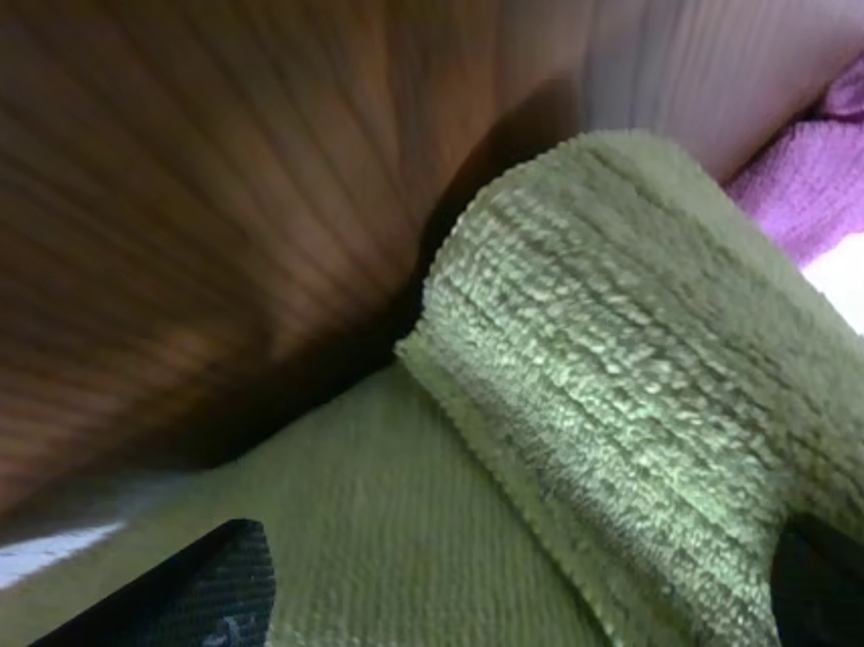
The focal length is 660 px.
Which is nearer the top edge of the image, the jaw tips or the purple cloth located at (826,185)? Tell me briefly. The purple cloth located at (826,185) is closer to the top edge than the jaw tips.
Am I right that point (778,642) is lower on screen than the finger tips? Yes.
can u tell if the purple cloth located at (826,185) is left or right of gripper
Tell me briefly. It's right for the purple cloth.
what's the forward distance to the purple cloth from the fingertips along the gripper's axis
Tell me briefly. Looks like 245 mm.
